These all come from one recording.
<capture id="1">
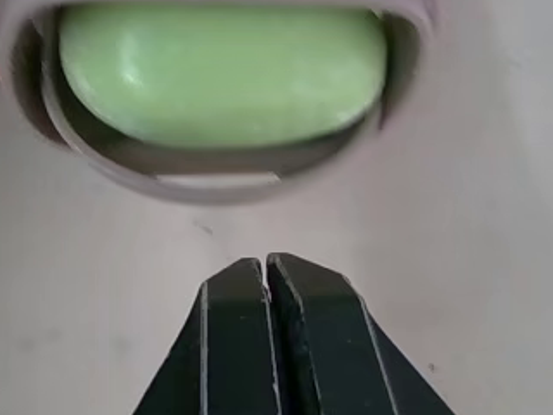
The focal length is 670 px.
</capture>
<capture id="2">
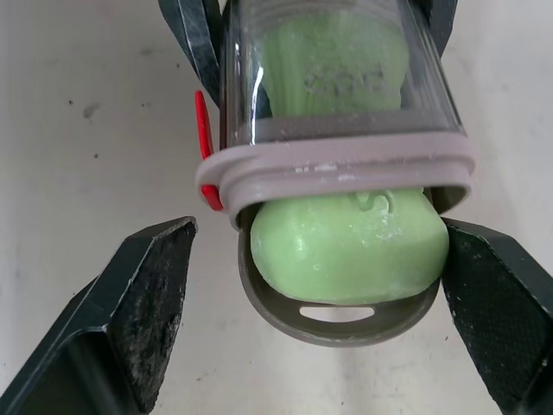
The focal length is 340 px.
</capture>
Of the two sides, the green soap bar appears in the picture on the right.
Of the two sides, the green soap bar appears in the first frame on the left.
